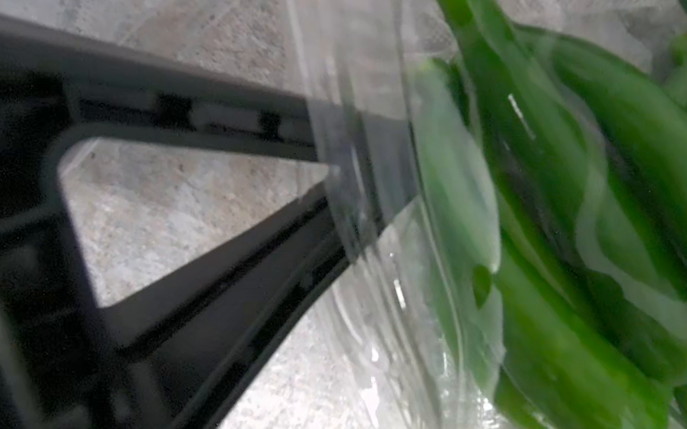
3D dist the spot at pixel (195,204) to the spot at pixel (68,22) ... 6.0 cm
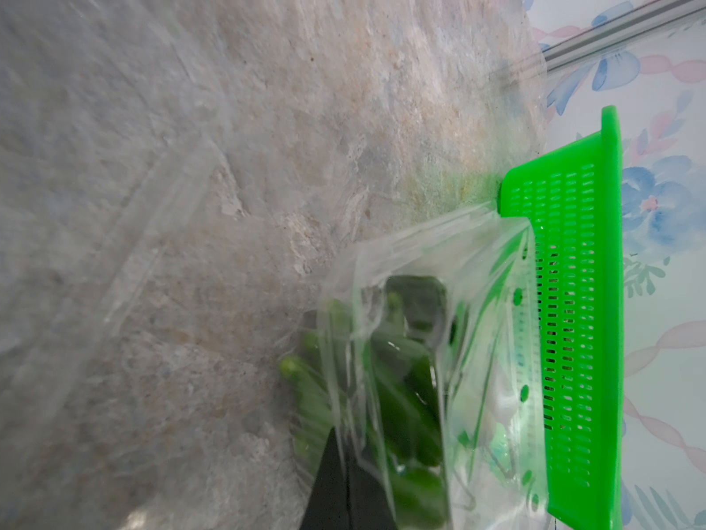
3D dist the spot at pixel (610,256) to the spot at pixel (245,136) ... 26.2 cm
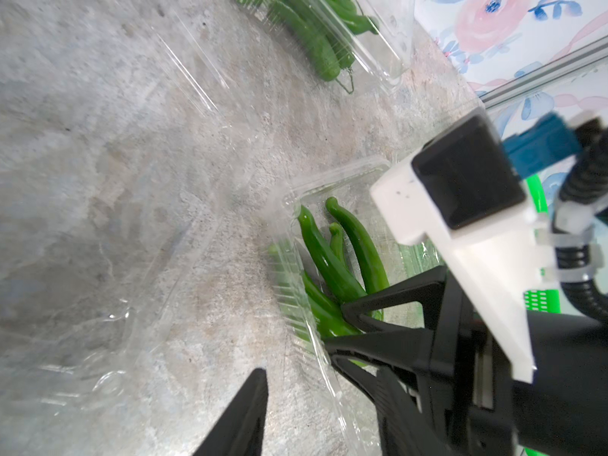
3D dist the spot at pixel (587,187) to the spot at pixel (251,188) ... 17.2 cm
